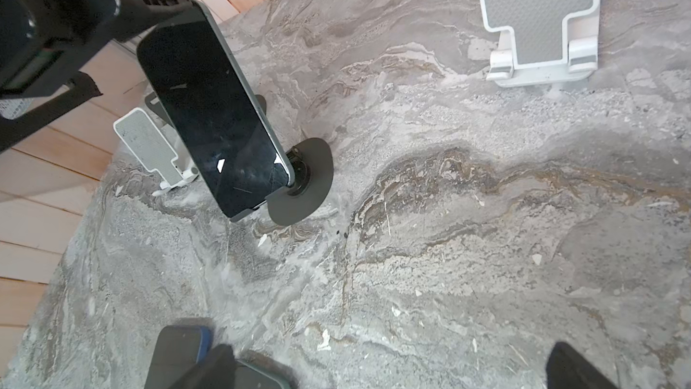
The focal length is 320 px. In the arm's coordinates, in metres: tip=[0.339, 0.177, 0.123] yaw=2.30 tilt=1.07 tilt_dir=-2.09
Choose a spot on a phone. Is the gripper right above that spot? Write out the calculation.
Phone: pixel (186, 59)
Where the gripper would land: (485, 365)
Offset right in the image: about -0.159 m
Offset up in the image: about 0.188 m
Image right, in the arm's axes = (cos(yaw), sin(yaw)) = (cos(2.30), sin(2.30)) = (-0.666, 0.746)
Image up, in the arm's axes = (-sin(yaw), cos(yaw)) = (-0.746, -0.666)
Move = offset right * image right + offset up * image up = -0.159 * (-0.666, 0.746) + 0.188 * (-0.746, -0.666) = (-0.034, -0.244) m
Goal = tip + move = (0.339, 0.177) + (-0.034, -0.244) = (0.305, -0.067) m
Length of the move = sqrt((-0.034)^2 + (-0.244)^2) = 0.246 m
Lined up (within 0.02 m)? 0.246 >= 0.02, so no
